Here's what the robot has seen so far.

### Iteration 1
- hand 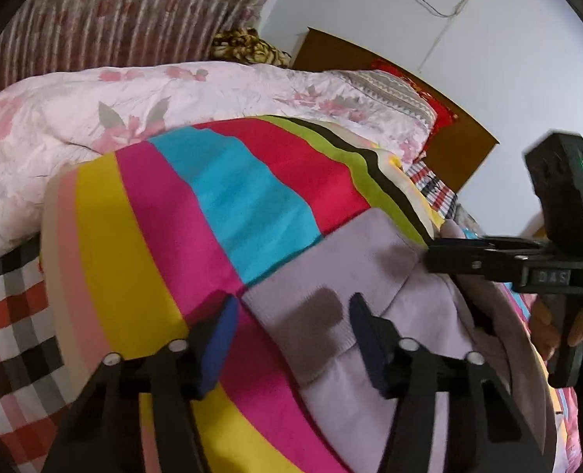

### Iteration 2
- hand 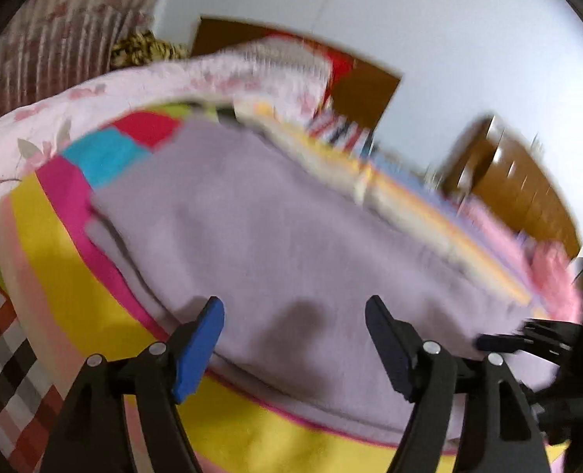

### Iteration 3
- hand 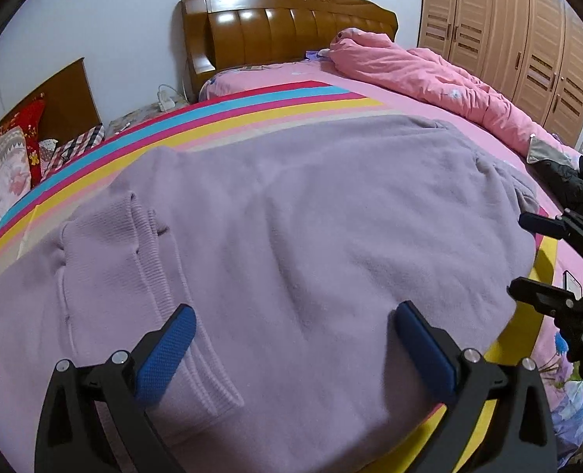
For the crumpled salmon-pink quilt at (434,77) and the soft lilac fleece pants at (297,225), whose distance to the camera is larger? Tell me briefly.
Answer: Farther: the crumpled salmon-pink quilt
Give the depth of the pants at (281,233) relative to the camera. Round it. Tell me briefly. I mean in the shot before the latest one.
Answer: Its depth is about 0.16 m.
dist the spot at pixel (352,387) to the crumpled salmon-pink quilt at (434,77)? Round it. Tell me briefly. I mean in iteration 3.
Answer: Roughly 1.07 m in a straight line.
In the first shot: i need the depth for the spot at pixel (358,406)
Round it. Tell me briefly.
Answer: 0.10 m.
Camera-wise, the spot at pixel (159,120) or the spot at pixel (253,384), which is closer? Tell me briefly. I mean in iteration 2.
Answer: The spot at pixel (253,384) is closer.
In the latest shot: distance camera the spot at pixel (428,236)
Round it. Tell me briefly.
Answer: Depth: 0.13 m.
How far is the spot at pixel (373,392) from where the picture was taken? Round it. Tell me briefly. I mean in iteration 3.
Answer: 0.08 m.
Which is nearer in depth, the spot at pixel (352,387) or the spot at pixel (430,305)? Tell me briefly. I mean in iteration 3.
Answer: The spot at pixel (352,387) is closest.
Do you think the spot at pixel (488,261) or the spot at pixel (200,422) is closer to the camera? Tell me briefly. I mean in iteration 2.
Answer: The spot at pixel (200,422).
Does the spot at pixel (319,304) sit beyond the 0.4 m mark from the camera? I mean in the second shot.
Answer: No.
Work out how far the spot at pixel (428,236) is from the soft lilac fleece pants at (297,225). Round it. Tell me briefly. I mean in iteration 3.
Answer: Approximately 0.08 m.
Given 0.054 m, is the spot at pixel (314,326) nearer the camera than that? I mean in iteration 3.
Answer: No.
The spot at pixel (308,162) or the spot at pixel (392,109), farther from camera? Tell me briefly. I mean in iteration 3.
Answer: The spot at pixel (392,109) is further away.
